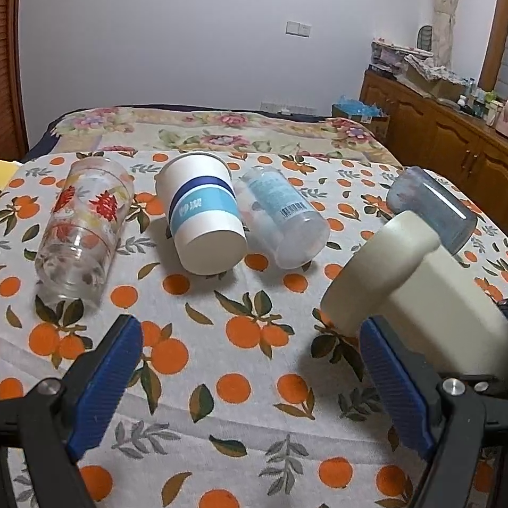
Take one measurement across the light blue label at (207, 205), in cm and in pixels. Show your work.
True span ≈ 4.9 cm
Opposite edges: (172, 215), (234, 198)
Apparent span = √((234 − 172)² + (215 − 198)²) = 64 px
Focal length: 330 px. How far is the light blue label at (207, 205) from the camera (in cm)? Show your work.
Depth = focal length × true span / apparent span = 330 × 4.9 / 64 = 25.3 cm
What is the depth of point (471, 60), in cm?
161.5
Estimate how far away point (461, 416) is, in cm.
5.8
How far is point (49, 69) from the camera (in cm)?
166.5
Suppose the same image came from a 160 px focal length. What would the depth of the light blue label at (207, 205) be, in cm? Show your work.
Depth = focal length × true span / apparent span = 160 × 4.9 / 64 = 12.2 cm
